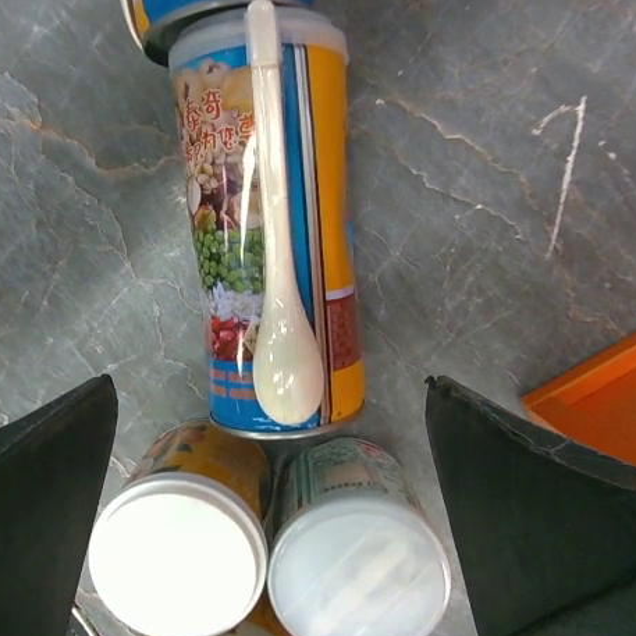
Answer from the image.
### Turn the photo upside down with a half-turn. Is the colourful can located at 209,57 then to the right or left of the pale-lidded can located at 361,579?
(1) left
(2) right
(2) right

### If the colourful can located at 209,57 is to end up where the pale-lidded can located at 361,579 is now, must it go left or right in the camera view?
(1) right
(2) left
(1) right

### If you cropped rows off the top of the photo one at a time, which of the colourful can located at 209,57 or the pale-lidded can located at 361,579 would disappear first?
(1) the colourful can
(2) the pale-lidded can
(1) the colourful can

